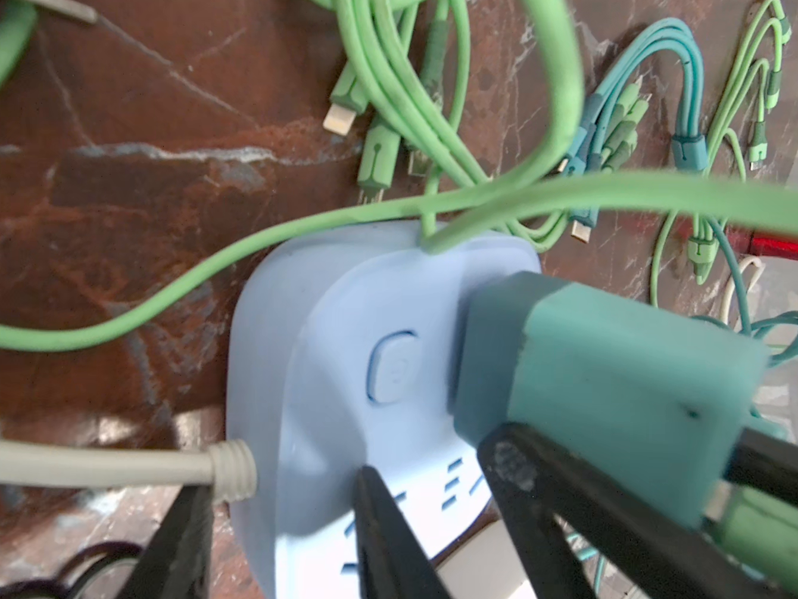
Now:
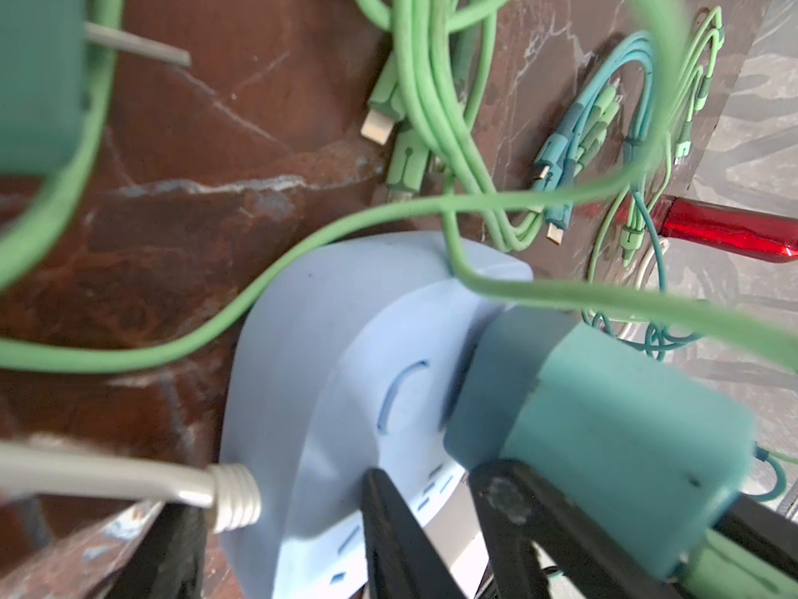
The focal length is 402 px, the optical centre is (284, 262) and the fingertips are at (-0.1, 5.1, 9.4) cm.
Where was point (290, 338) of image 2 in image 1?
[269, 312]
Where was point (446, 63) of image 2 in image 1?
[396, 37]
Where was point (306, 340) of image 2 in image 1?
[281, 309]
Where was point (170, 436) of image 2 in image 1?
[143, 406]
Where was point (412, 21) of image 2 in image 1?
out of view
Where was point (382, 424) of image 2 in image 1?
[371, 393]
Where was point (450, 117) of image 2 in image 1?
[411, 92]
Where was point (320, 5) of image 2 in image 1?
out of view
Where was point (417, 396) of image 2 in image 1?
[407, 366]
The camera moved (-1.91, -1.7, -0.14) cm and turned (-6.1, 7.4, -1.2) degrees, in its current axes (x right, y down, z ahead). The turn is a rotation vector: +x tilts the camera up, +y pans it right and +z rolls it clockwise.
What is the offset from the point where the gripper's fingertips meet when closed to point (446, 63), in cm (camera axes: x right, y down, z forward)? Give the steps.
Same point in image 1: (396, 37)
Lens distortion: small
With the camera's turn undone = (396, 37) rotated by (6.1, -7.4, 1.2) degrees = (353, -13)
Shift in x = 353 - 446 = -93 px
Pixels from centre = 353 - 284 = 69 px
Depth = (focal length * move right - pixels from centre * move ahead) / shift = (402 * (-1.91) - 69 * (-0.14)) / (-93) = (-767.82 - (-9.66)) / (-93) = -758.16 / (-93) = 8.2 cm
Right of the camera ~ 3.3 cm
Down from the camera ~ -3.8 cm
Offset = (right, down, depth) - fingertips = (3.3, -3.8, 8.2) - (-0.1, 5.1, 9.4) = (3.4, -8.9, -1.2) cm
Between the fingers? no
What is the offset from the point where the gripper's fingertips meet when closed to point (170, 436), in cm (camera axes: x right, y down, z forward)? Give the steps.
Same point in image 1: (143, 406)
Lens distortion: small
With the camera's turn undone = (143, 406) rotated by (6.1, -7.4, 1.2) degrees = (85, 362)
Shift in x = 85 - 170 = -85 px
Pixels from centre = 85 - 284 = -199 px
Depth = (focal length * move right - pixels from centre * move ahead) / shift = (402 * (-1.91) - (-199) * (-0.14)) / (-85) = (-767.82 - 27.86) / (-85) = -795.68 / (-85) = 9.4 cm
Right of the camera ~ -2.7 cm
Down from the camera ~ 3.8 cm
Offset = (right, down, depth) - fingertips = (-2.7, 3.8, 9.4) - (-0.1, 5.1, 9.4) = (-2.6, -1.3, 0.0) cm
Between the fingers? maybe
